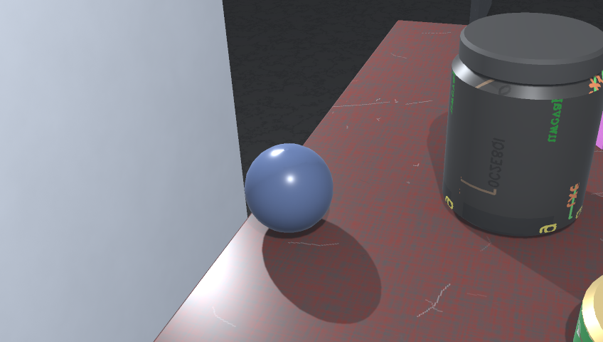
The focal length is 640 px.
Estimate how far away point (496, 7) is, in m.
3.203
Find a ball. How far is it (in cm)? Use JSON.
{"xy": [289, 188], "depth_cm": 37.1}
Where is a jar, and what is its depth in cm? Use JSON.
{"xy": [523, 121], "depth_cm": 34.5}
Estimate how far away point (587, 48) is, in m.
0.341
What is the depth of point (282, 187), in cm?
37.1
